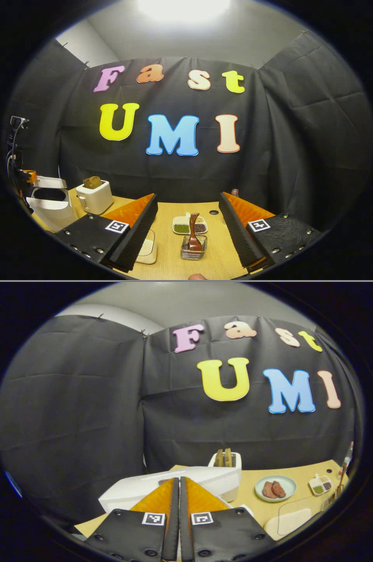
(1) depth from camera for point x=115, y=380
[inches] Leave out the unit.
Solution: 31.7
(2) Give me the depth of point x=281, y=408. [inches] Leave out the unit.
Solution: 22.7
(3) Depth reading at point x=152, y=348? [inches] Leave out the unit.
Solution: 40.0
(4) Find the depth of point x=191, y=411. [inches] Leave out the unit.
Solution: 33.4
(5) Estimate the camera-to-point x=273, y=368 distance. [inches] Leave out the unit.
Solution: 22.3
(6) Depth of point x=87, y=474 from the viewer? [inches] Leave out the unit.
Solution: 21.9
